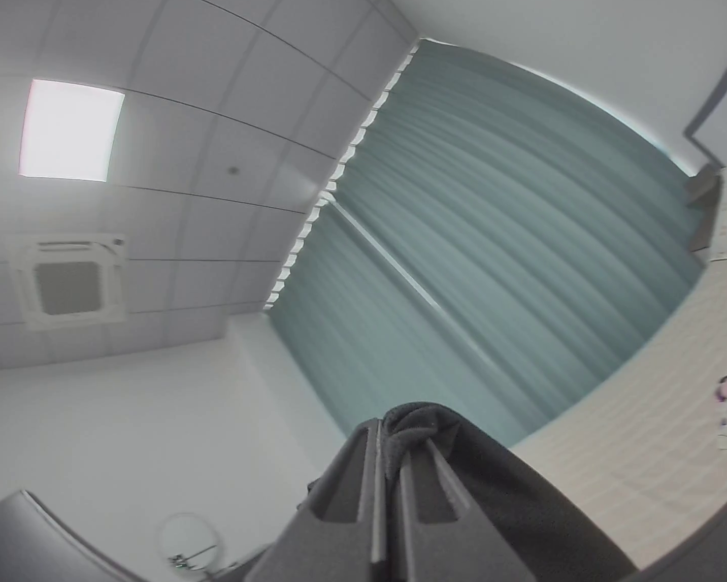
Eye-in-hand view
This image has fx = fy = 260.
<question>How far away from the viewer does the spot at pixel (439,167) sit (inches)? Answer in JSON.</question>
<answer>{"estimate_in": 67.5}</answer>
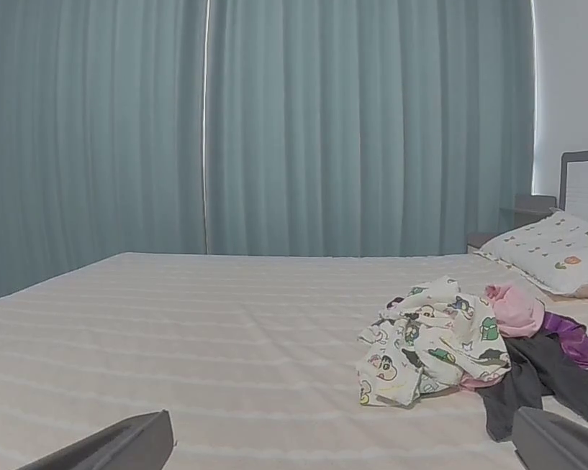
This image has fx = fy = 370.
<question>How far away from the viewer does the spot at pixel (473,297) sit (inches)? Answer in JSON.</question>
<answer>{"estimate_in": 21.8}</answer>
